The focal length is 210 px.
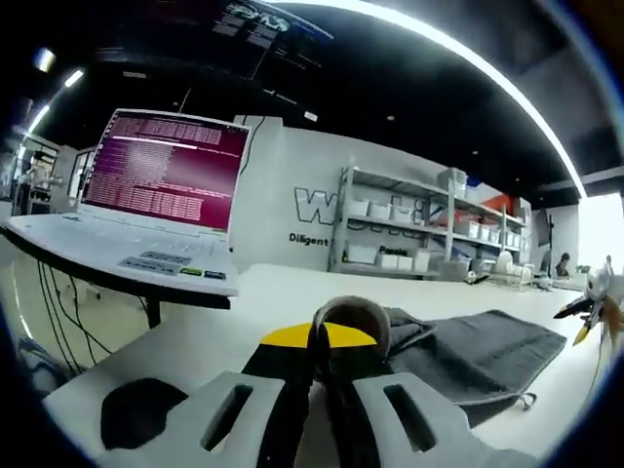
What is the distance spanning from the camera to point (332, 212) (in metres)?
2.841

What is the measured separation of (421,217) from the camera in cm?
300.1

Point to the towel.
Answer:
(478,346)

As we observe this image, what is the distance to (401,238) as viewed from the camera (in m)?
2.929

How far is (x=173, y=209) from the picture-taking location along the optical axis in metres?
0.293

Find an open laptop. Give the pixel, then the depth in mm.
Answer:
(156, 210), 277 mm

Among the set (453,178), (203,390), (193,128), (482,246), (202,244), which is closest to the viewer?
(203,390)

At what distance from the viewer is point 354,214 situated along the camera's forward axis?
2.352 metres

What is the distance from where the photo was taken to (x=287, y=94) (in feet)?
1.201

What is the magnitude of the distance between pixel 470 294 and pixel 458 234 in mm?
2465

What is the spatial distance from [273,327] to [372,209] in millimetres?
2343

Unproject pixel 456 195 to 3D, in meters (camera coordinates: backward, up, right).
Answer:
(-2.460, 0.546, 2.045)

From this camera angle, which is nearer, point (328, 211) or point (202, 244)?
point (202, 244)

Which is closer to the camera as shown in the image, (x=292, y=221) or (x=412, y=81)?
(x=412, y=81)

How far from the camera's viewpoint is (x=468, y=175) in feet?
10.639

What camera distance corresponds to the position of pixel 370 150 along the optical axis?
2.979 m

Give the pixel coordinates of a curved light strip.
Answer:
(479, 61)

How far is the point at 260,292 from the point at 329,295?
209mm

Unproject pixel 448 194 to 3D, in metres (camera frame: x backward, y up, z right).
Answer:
(-2.378, 0.529, 1.826)

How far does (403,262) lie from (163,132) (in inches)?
108.41
